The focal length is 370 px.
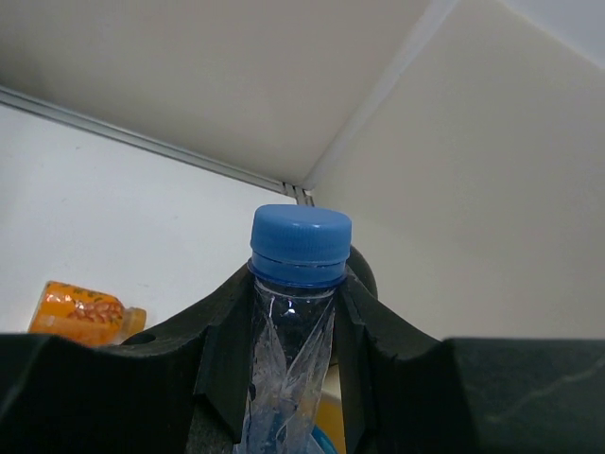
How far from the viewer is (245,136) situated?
845 mm

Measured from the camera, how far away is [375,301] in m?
0.101

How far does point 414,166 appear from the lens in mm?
673

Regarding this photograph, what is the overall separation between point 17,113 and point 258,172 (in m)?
0.483

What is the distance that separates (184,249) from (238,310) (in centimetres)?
55.1

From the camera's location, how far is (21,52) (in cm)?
63.8

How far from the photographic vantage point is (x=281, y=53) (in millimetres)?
723

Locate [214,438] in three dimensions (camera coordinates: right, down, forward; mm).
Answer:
(-22, 48, 83)

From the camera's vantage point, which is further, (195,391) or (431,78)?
(431,78)

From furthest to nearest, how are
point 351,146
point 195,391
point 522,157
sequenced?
1. point 351,146
2. point 522,157
3. point 195,391

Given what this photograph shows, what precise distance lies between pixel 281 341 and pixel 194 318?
0.044 metres

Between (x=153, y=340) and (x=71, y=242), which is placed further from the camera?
(x=71, y=242)

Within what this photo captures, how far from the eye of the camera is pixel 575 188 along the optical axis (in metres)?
0.435

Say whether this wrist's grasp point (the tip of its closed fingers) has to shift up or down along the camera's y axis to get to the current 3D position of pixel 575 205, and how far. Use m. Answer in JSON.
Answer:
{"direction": "up", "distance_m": 0.041}

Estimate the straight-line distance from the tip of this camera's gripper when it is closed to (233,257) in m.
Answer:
0.540

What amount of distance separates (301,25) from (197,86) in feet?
0.775

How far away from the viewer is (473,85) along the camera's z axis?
608 mm

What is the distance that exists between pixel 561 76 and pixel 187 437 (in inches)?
23.46

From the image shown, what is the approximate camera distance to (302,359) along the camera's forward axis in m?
0.127

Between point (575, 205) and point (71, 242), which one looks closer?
point (575, 205)

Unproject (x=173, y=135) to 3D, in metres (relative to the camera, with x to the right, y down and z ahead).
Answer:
(-0.301, -0.194, 0.809)

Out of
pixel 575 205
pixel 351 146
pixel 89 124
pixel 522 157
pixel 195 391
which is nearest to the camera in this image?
pixel 195 391

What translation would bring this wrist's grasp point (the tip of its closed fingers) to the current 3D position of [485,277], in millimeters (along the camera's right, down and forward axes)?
(242, 53, 350)

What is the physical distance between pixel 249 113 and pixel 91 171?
13.24 inches

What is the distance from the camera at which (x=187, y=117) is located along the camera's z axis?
0.784m

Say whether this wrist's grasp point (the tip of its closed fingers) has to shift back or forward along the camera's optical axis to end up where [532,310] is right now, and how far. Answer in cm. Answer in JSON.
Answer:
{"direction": "forward", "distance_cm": 28.8}

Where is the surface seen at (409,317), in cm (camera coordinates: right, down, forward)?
(15.7, 14.8, 59.0)
